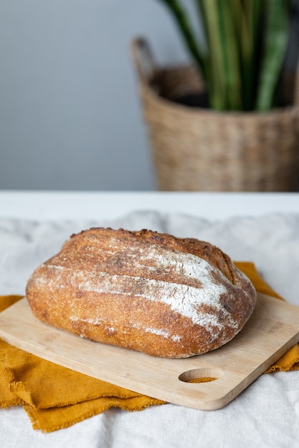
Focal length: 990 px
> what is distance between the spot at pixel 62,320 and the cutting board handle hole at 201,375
15.2cm
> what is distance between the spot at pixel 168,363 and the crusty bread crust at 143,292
7.3cm
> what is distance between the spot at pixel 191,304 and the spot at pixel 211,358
5.8cm
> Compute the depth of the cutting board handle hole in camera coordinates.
Around 94.3cm.
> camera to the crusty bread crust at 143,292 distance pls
Maybe 95.2cm.
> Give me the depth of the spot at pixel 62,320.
98.9cm or so.
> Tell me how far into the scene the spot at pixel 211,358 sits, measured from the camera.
Somewhere near 95.1cm.
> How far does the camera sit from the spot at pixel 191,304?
Depth: 94.0cm.
